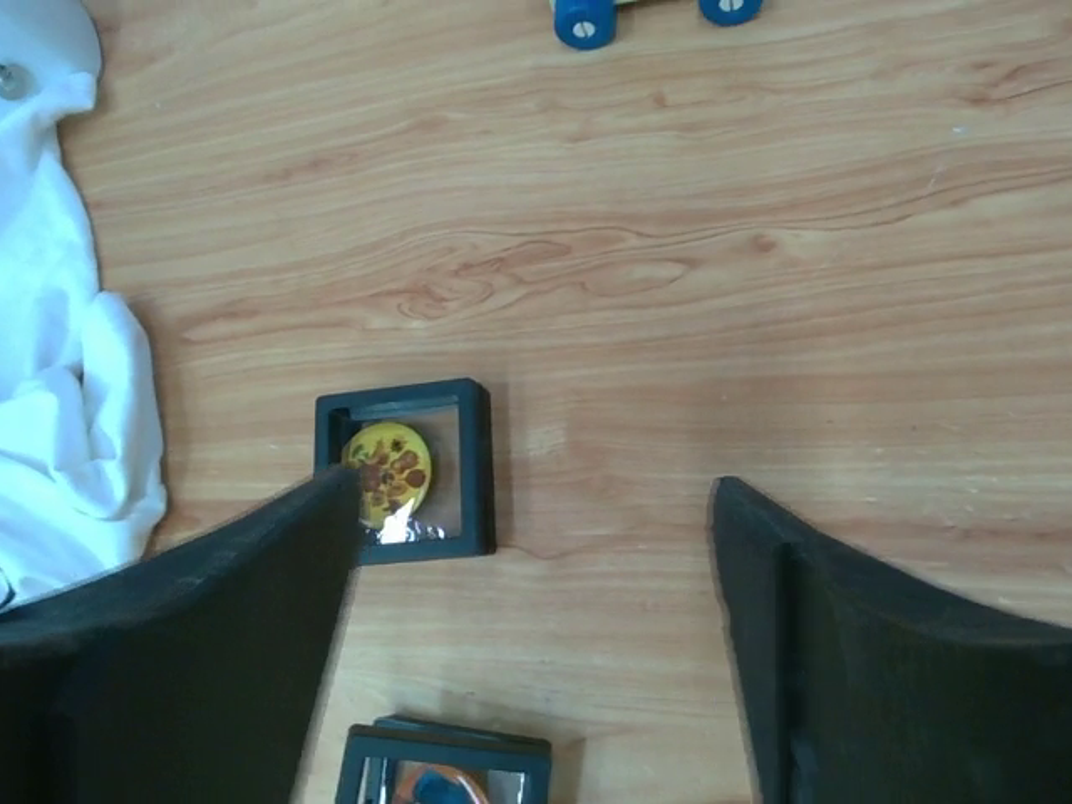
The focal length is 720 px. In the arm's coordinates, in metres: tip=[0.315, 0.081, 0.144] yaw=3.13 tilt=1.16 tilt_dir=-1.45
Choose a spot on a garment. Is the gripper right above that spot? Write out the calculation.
Garment: at (9, 419)
Spot straight below the gripper: (652, 532)
Error right in the picture ≈ -0.293 m
Error up in the picture ≈ 0.055 m
Picture right, in the arm's axes = (cos(yaw), sin(yaw)) = (cos(3.13), sin(3.13)) = (-1.000, 0.012)
Picture up, in the arm's axes = (-sin(yaw), cos(yaw)) = (-0.012, -1.000)
Move = error right * picture right + error up * picture up = -0.293 * (-1.000, 0.012) + 0.055 * (-0.012, -1.000) = (0.292, -0.059) m
Target = tip + move = (0.315, 0.081) + (0.292, -0.059) = (0.607, 0.022) m
Length of the move = sqrt(0.292^2 + (-0.059)^2) = 0.298 m
Lined up (within 0.02 m)? 0.298 >= 0.02, so no
